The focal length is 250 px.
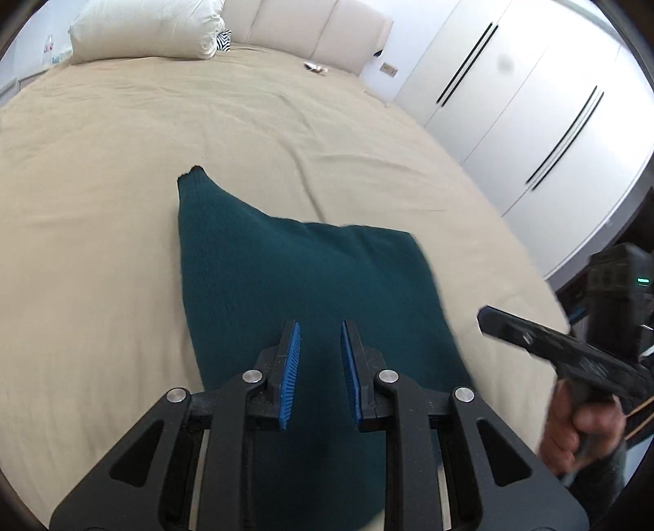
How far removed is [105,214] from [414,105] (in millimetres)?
2923

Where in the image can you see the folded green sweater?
(311, 294)

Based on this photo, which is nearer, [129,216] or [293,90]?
[129,216]

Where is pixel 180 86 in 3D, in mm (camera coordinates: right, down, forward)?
(-340, -437, 439)

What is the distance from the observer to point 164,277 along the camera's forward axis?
18.4 cm

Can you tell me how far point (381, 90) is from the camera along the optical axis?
6.980 ft

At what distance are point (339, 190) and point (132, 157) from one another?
0.314 m

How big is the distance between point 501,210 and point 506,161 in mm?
448

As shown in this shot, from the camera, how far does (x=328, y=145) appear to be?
492 millimetres

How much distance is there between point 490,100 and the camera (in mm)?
1557

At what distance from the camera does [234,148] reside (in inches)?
13.69

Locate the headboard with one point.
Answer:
[311, 36]

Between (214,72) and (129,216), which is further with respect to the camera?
(214,72)

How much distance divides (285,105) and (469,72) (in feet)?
7.819

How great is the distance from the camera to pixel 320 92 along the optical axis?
810 mm

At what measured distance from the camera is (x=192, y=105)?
0.392 meters

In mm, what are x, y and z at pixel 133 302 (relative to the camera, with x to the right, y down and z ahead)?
(-145, 29, 158)

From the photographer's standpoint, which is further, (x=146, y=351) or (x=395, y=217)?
(x=395, y=217)

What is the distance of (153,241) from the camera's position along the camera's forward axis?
0.650ft
